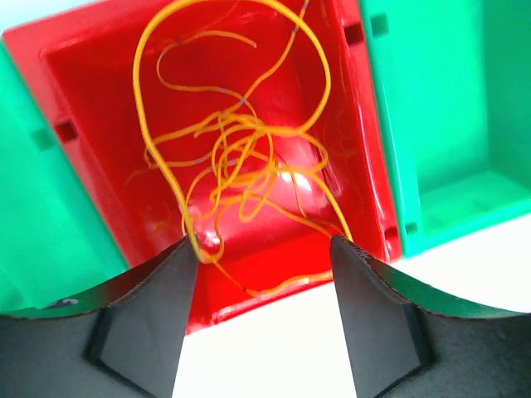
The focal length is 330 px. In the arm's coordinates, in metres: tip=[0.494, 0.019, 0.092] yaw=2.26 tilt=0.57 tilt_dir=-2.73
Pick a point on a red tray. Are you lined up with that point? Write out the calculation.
Red tray: pixel (72, 55)
Spot straight below the gripper: (246, 195)
Offset right in the image ≈ -0.069 m
Offset up in the image ≈ 0.077 m
Image right, in the arm's axes = (cos(yaw), sin(yaw)) = (cos(2.26), sin(2.26)) = (-0.636, 0.772)
Image up, in the arm's axes = (-sin(yaw), cos(yaw)) = (-0.772, -0.636)
Move = offset right × image right + offset up × image up = -0.069 × (-0.636, 0.772) + 0.077 × (-0.772, -0.636) = (-0.016, -0.102) m
Target = tip + move = (0.494, 0.019) + (-0.016, -0.102) = (0.478, -0.083) m
Distance to move = √((-0.016)² + (-0.102)²) = 0.103 m
Lined up (within 0.02 m)? 0.103 ≥ 0.02, so no
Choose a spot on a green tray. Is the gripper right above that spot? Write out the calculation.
Green tray: pixel (450, 60)
Spot straight below the gripper: (246, 195)
Offset right in the image ≈ 0.130 m
Offset up in the image ≈ 0.084 m
Image right, in the arm's axes = (cos(yaw), sin(yaw)) = (cos(2.26), sin(2.26)) = (-0.636, 0.772)
Image up, in the arm's axes = (-sin(yaw), cos(yaw)) = (-0.772, -0.636)
Move = offset right × image right + offset up × image up = 0.130 × (-0.636, 0.772) + 0.084 × (-0.772, -0.636) = (-0.148, 0.047) m
Target = tip + move = (0.494, 0.019) + (-0.148, 0.047) = (0.346, 0.066) m
Distance to move = √((-0.148)² + 0.047²) = 0.155 m
Lined up (within 0.02 m)? 0.155 ≥ 0.02, so no
